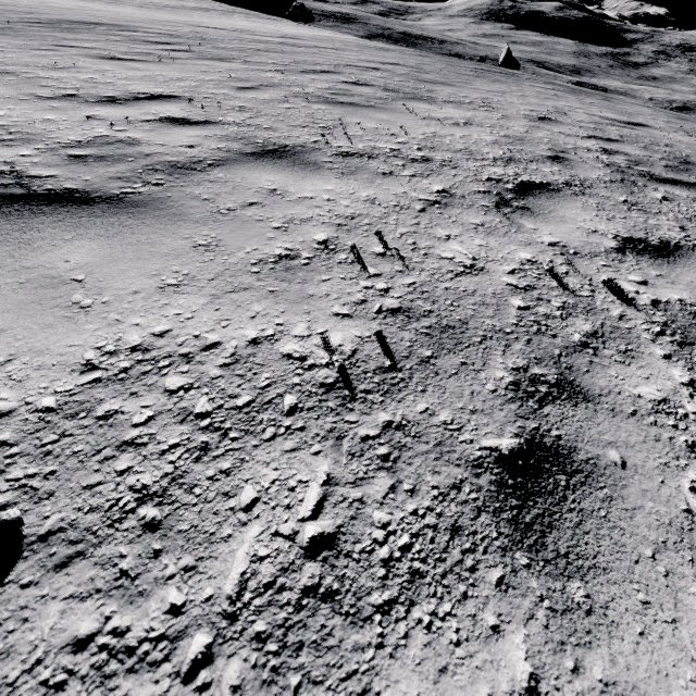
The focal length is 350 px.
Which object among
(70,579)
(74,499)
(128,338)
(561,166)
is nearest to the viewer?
(70,579)

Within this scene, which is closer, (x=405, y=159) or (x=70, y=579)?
(x=70, y=579)

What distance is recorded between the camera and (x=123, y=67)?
5.18m

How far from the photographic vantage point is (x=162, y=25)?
11.4 m

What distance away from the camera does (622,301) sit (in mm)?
1866

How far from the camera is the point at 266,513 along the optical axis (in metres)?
0.91

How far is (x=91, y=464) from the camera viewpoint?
3.15 feet

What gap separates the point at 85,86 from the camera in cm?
406

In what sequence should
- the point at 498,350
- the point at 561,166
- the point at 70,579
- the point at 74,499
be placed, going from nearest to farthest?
the point at 70,579
the point at 74,499
the point at 498,350
the point at 561,166

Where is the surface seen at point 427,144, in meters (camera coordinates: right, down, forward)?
(0.85, -2.17, 3.70)

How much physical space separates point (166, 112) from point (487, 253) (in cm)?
359

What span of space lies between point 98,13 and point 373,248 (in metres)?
18.5

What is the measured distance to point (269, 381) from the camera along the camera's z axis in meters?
1.23

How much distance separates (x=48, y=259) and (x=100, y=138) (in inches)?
73.9

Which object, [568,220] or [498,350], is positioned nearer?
[498,350]

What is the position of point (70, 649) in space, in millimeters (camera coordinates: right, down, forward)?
(-555, 603, 695)

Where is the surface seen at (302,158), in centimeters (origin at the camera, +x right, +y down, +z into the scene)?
(-39, -163, 298)

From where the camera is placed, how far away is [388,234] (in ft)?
6.97

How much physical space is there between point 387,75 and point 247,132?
578 cm

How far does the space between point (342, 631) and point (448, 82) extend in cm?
1047

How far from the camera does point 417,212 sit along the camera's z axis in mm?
2396

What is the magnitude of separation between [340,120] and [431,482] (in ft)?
13.6

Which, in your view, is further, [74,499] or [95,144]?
[95,144]
